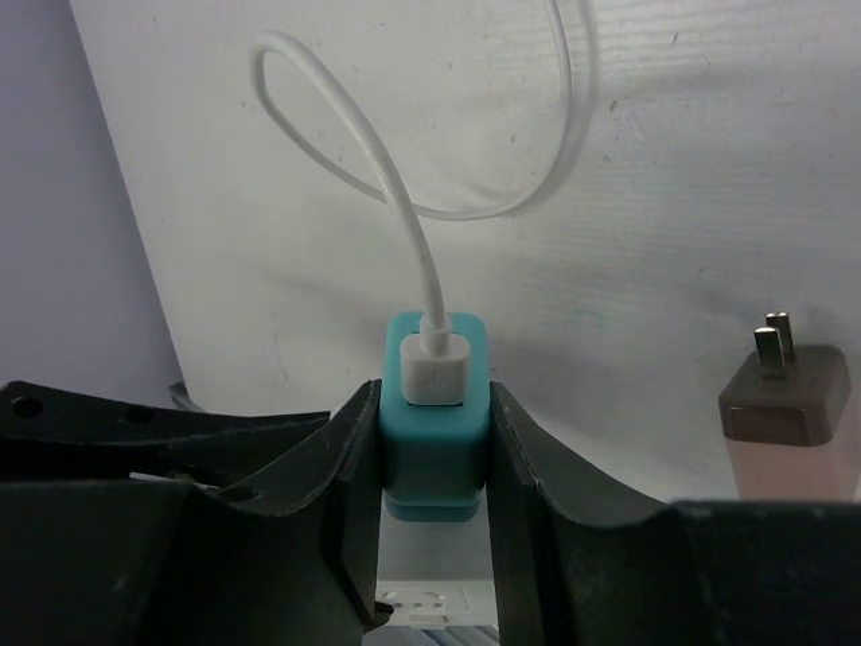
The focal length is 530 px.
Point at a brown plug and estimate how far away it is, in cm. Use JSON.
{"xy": [787, 404], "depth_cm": 13.9}
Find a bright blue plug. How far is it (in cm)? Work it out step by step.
Position in the image: (435, 444)
Edges: (380, 417), (489, 417)
Apparent size = 489 - 380 = 109 px
True size ~ 2.4 cm
Distance from the camera = focal length * true size / apparent size = 530 * 2.4 / 109 = 11.7 cm
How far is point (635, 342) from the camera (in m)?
0.208
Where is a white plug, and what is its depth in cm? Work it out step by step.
Position in the image: (435, 355)
Edges: (435, 329), (435, 405)
Apparent size = 405 - 329 = 76 px
True size ~ 1.7 cm
Distance from the camera = focal length * true size / apparent size = 530 * 1.7 / 76 = 11.9 cm
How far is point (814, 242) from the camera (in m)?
0.156
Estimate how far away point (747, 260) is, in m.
0.170
